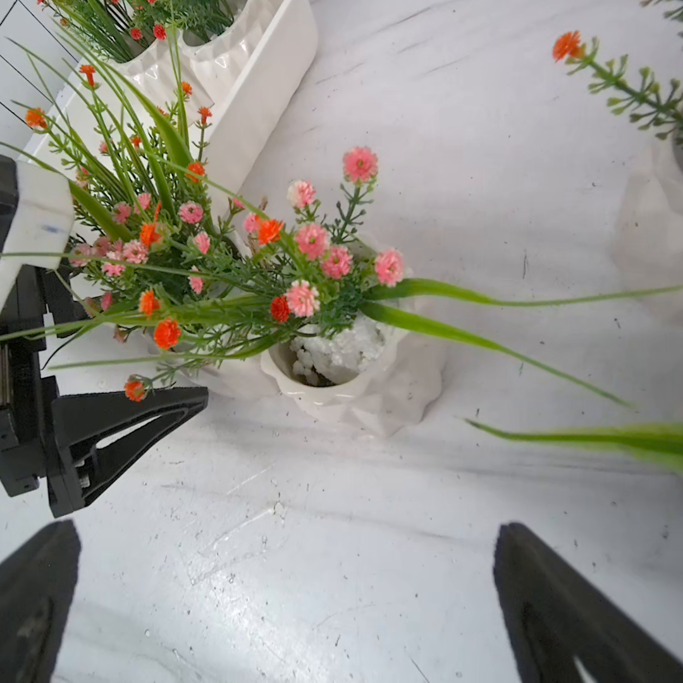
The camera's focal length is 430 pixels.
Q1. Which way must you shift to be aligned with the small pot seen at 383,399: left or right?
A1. right

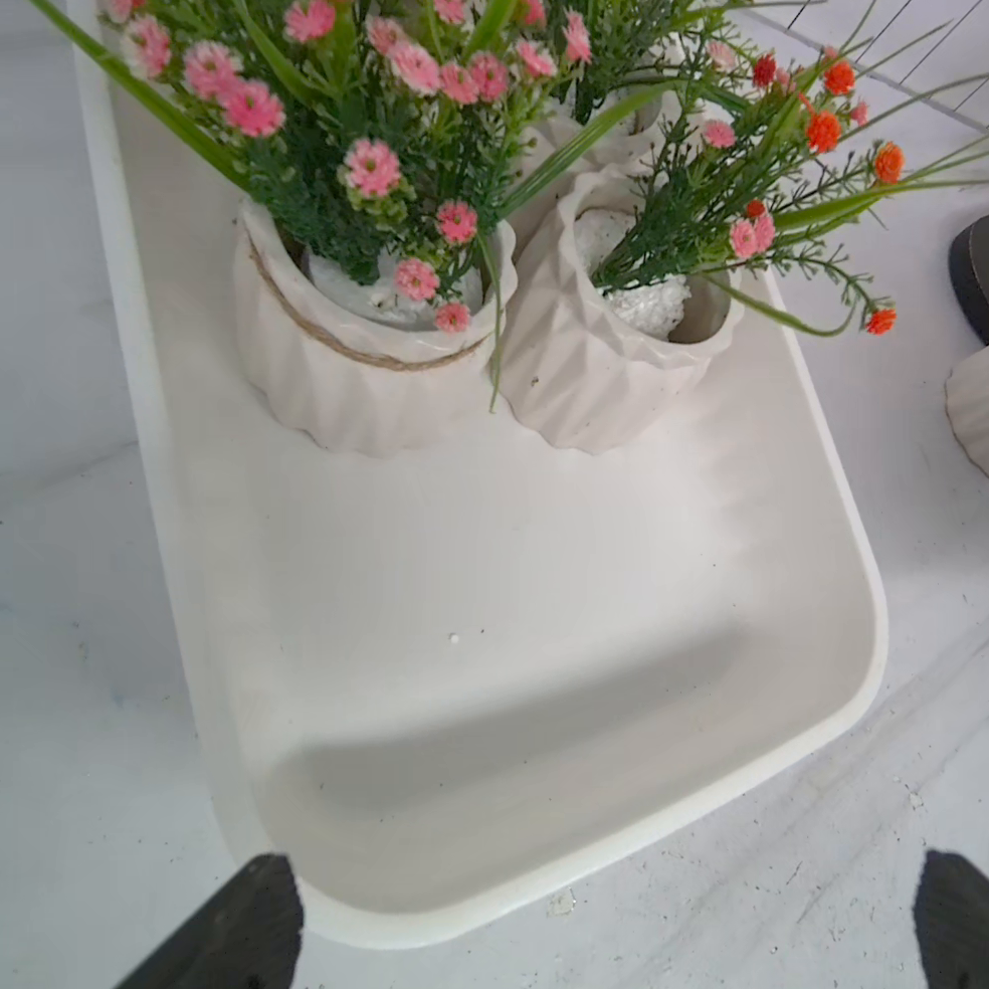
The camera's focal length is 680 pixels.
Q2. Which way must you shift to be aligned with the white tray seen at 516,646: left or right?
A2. left

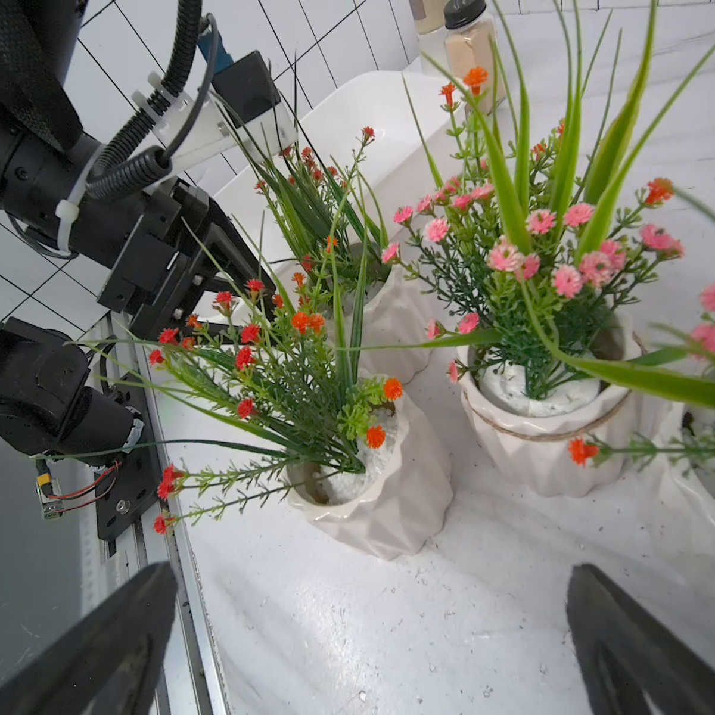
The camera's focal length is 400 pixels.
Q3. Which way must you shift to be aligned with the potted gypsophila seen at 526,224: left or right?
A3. right

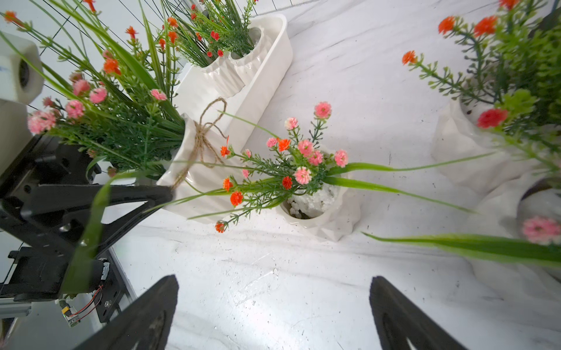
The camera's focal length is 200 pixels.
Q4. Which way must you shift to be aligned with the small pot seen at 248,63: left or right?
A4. left

